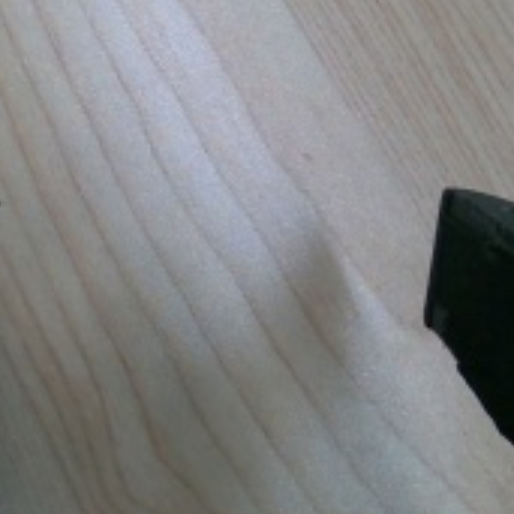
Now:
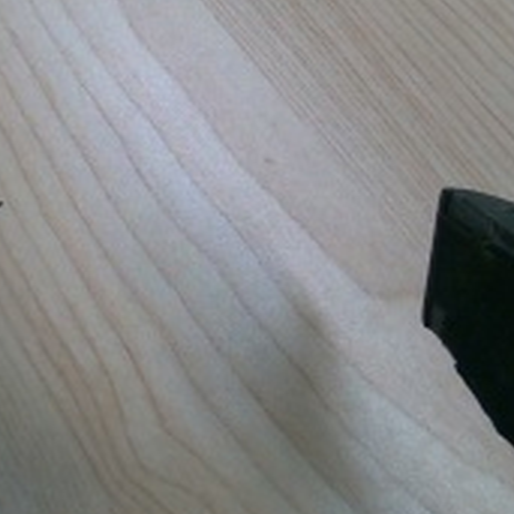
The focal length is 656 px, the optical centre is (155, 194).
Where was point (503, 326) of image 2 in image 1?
on the gripper
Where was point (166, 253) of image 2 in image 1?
[178, 254]
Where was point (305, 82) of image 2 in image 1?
[360, 65]
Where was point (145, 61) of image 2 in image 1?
[176, 16]
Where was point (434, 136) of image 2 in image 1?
[498, 148]
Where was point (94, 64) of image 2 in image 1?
[114, 12]
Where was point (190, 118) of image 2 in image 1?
[222, 94]
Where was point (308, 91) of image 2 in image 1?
[362, 76]
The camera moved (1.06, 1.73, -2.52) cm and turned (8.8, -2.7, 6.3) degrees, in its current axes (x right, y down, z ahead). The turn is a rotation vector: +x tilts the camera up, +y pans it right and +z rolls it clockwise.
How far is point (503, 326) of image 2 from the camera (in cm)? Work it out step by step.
Same point in image 1: it moves with the camera, so can't triangulate
Depth ≈ 8.0 cm
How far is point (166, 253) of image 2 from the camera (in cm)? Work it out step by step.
Same point in image 1: (178, 254)
Lens distortion: small
With the camera's turn undone = (178, 254) rotated by (-8.8, 2.7, -6.3) degrees = (222, 353)
Parallax in y = 353 − 253 = 100 px
Pixels from centre = 353 − 194 = 159 px
Depth = (focal length × move down − pixels from centre × move ahead) / parallax = (656 × 1.73 − 159 × (-2.52)) / 100 = (1134.88 − (-400.68)) / 100 = 1535.56 / 100 = 15.4 cm
